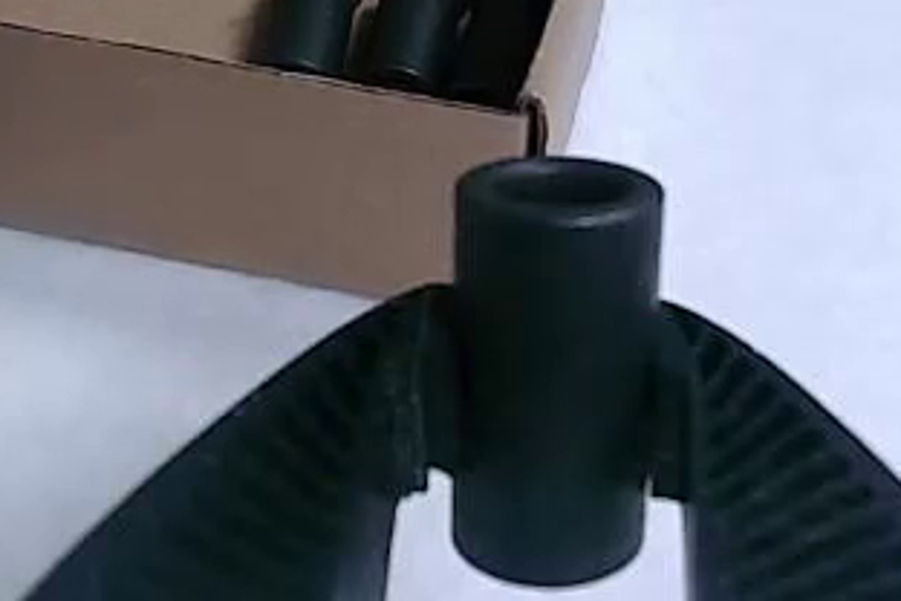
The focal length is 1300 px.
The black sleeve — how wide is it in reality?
2.0 centimetres
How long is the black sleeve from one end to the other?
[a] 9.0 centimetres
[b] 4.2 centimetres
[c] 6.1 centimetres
[b]
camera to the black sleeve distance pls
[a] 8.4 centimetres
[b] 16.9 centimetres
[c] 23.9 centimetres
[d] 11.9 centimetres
[d]
